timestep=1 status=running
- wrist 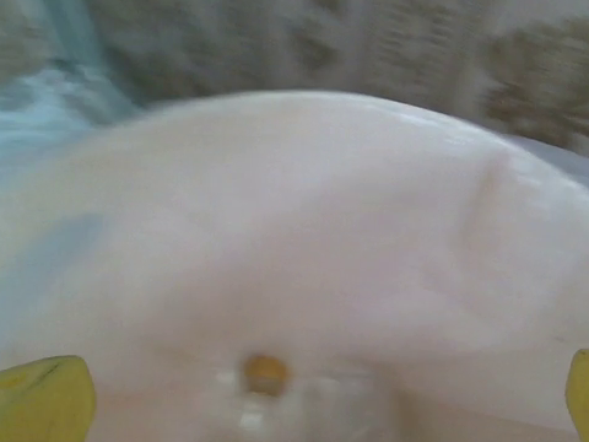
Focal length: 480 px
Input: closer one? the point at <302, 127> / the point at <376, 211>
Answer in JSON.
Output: {"estimate": "point at <302, 127>"}
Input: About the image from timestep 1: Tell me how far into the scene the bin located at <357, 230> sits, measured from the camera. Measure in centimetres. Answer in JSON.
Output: {"estimate_cm": 24.1}
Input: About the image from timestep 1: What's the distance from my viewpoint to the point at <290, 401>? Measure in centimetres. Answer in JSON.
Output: {"estimate_cm": 36.4}
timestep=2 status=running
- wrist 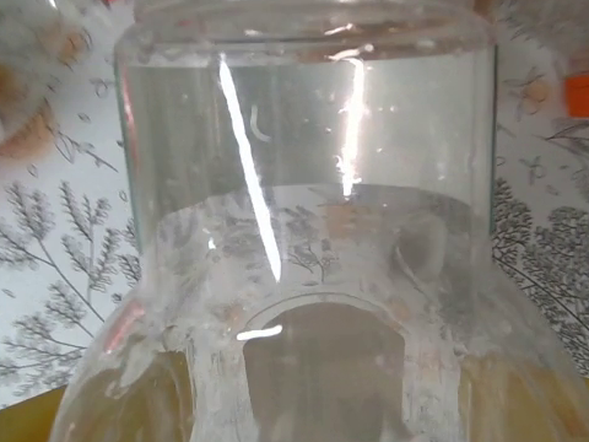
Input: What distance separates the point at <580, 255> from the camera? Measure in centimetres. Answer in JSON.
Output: {"estimate_cm": 21.3}
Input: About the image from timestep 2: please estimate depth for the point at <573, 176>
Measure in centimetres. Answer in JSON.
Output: {"estimate_cm": 21.0}
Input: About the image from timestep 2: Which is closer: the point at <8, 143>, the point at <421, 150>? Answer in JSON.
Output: {"estimate": "point at <421, 150>"}
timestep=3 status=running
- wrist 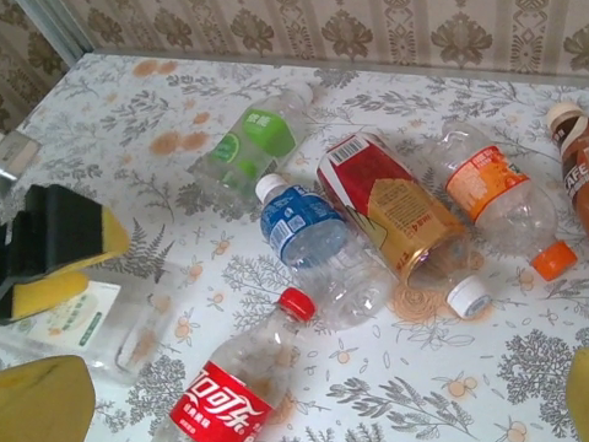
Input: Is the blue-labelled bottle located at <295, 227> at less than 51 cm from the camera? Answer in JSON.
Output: {"estimate": true}
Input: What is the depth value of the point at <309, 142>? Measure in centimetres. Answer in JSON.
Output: {"estimate_cm": 53.3}
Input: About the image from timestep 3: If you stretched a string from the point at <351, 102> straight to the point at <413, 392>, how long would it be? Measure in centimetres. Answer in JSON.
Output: {"estimate_cm": 32.7}
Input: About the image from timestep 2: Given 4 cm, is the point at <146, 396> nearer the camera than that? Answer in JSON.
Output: {"estimate": false}
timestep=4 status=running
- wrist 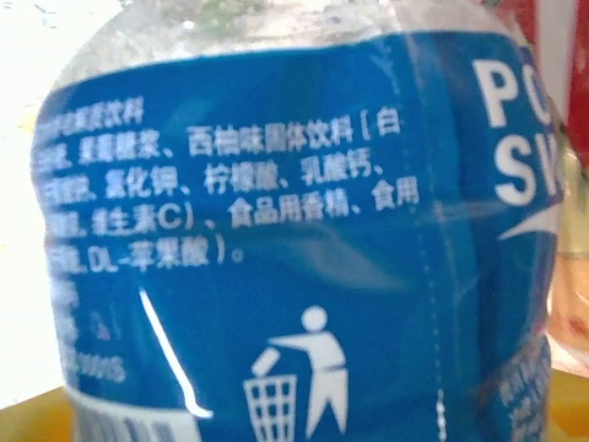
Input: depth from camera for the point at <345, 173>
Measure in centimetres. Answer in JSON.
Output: {"estimate_cm": 6.0}
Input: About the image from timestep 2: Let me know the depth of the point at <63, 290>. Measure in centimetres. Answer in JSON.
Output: {"estimate_cm": 20.4}
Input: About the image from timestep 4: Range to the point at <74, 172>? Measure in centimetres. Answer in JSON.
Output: {"estimate_cm": 6.3}
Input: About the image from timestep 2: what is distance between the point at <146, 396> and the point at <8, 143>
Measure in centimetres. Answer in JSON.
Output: {"estimate_cm": 16.6}
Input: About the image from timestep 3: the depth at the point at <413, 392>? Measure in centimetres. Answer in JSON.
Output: {"estimate_cm": 36.0}
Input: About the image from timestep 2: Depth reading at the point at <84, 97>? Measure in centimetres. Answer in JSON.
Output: {"estimate_cm": 20.0}
